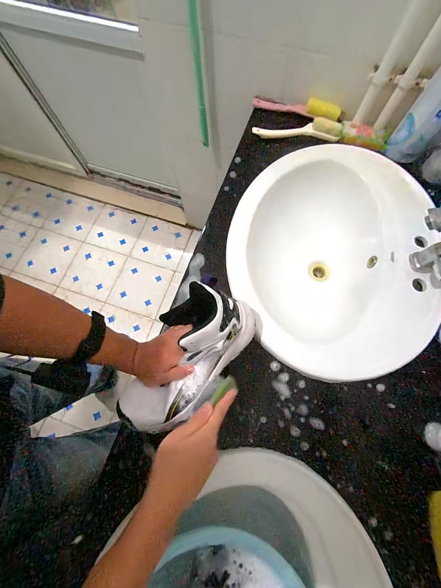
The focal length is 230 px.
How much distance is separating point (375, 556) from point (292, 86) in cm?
111.8

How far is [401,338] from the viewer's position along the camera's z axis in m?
0.433

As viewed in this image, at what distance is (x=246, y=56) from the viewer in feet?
2.117

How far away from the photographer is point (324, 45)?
585 mm

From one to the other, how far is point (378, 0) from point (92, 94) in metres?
1.108

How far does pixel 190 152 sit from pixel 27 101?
3.015ft

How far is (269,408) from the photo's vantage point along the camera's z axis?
0.406m

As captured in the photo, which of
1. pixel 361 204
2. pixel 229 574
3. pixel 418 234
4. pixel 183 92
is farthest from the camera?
pixel 183 92

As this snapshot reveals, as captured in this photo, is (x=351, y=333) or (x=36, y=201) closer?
(x=351, y=333)

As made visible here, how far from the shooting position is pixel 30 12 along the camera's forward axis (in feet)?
2.520

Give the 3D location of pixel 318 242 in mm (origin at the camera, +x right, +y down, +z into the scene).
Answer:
(263, -139, 613)

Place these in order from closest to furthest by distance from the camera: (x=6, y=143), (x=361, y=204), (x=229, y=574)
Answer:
(x=229, y=574) < (x=361, y=204) < (x=6, y=143)

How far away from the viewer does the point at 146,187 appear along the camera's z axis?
1.412 meters

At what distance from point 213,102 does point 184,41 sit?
0.732 ft

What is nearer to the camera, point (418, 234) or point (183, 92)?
point (418, 234)

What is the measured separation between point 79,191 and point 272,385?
1.717 meters

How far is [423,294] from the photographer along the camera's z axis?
45.2 centimetres

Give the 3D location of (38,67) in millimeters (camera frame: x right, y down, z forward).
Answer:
(-770, -960, 963)

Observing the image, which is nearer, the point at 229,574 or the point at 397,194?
the point at 229,574

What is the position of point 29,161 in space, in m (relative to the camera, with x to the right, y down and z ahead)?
(-1.262, -0.879, 1.505)

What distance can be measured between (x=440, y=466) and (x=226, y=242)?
1.787 ft

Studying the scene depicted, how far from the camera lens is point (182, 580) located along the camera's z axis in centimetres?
33.6

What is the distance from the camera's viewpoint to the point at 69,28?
0.769 meters
